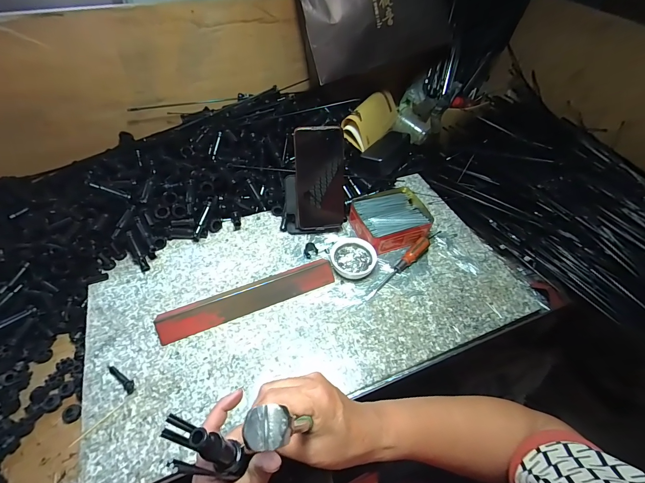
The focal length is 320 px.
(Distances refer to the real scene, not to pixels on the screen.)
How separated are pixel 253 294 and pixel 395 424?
26.4 centimetres

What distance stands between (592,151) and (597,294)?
0.927 feet

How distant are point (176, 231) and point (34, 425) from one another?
12.15 inches

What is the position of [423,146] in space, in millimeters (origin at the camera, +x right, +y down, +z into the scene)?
(249, -233, 782)

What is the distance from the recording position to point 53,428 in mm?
392

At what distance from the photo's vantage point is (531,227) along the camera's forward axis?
0.571 m

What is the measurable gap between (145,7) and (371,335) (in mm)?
639

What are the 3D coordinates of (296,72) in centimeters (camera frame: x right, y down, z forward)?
(-5.6, -36.7, 68.7)

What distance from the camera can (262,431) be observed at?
0.514ft

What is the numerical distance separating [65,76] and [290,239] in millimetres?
477

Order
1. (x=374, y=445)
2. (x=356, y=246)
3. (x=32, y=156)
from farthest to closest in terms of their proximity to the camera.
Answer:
(x=32, y=156) > (x=356, y=246) > (x=374, y=445)

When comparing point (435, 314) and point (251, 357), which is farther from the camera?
point (435, 314)

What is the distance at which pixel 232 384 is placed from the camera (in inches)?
15.99

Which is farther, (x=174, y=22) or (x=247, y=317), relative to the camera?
(x=174, y=22)

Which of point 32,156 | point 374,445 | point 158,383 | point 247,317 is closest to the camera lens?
point 374,445

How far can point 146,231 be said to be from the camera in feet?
1.701

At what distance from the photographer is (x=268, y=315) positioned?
1.543 feet

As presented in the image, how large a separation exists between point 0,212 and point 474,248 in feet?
2.828

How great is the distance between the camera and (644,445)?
0.976 meters

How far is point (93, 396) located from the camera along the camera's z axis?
39.3 centimetres

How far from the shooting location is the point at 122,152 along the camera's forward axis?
0.613 meters

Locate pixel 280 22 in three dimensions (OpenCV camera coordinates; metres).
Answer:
(-0.082, -0.428, 0.620)

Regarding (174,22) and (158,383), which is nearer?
(158,383)
